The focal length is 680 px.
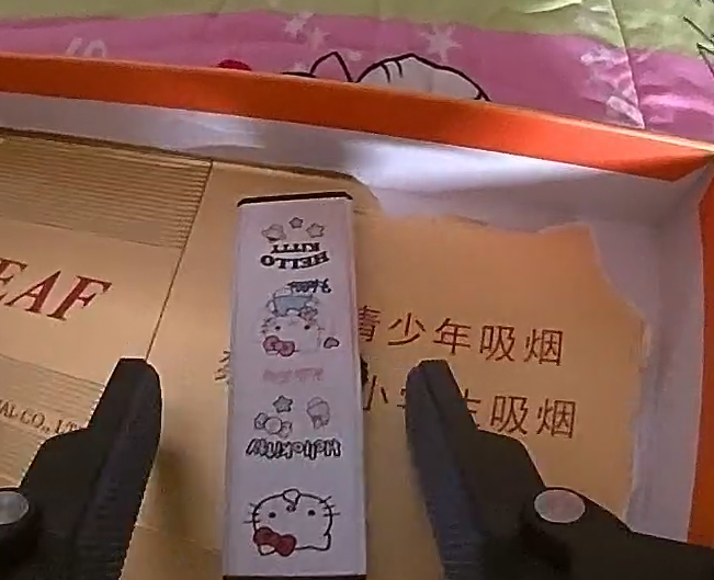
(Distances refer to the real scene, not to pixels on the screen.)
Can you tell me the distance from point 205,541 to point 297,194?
0.241ft

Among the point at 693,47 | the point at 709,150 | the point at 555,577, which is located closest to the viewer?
the point at 555,577

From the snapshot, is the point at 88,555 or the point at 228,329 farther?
the point at 228,329

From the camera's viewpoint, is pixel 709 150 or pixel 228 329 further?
pixel 228 329

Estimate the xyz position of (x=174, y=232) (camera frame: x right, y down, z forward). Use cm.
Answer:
(-4.1, -1.3, 15.0)

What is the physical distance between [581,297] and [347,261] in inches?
1.99

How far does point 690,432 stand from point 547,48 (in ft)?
0.355

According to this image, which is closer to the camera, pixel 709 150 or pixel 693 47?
pixel 709 150

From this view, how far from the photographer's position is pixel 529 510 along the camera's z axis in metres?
0.083

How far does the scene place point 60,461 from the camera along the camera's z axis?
0.090 meters

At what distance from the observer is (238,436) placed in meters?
0.121

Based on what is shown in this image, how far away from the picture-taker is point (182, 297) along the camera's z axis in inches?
5.67

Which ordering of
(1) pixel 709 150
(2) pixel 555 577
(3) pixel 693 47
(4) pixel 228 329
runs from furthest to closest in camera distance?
(3) pixel 693 47
(4) pixel 228 329
(1) pixel 709 150
(2) pixel 555 577

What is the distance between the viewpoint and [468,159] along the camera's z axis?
0.448 ft

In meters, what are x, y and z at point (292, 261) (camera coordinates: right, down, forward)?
(-0.013, -0.006, 0.134)

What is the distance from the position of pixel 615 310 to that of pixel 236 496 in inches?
3.34

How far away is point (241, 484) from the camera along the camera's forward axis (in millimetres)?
118

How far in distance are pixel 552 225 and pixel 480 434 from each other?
2.40 inches

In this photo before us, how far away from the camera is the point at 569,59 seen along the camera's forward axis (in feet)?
0.557

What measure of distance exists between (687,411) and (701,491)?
1.7 centimetres

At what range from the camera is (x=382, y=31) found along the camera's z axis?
0.173m

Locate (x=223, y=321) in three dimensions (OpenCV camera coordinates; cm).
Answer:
(-2.8, 0.7, 14.2)

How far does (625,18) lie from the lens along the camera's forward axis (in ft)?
0.577
